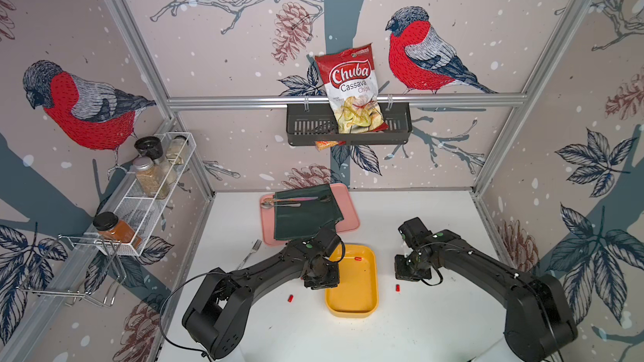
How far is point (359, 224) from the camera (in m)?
1.10
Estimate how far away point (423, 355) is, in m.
0.82
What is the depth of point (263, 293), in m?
0.53
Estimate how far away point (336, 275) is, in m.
0.79
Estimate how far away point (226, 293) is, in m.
0.51
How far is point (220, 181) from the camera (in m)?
1.25
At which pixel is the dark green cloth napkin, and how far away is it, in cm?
(288, 221), 112.2 cm
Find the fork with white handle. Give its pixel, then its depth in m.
(256, 247), 1.052 m
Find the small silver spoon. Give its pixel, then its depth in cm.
(265, 205), 116.0 cm
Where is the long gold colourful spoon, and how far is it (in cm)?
(268, 199), 119.6 cm
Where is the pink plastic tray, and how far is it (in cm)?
(350, 221), 111.1 cm
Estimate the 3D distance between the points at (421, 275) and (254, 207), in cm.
72.1
